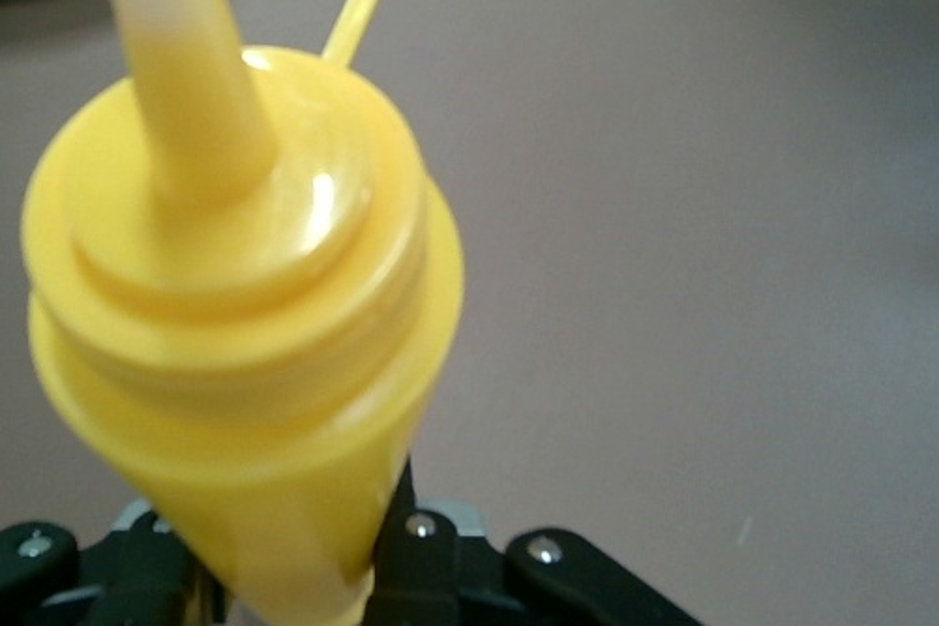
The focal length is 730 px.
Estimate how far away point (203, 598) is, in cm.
11.3
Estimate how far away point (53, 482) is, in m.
0.209
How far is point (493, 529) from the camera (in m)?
0.206
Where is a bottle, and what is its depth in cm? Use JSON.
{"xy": [240, 242], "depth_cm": 6.3}
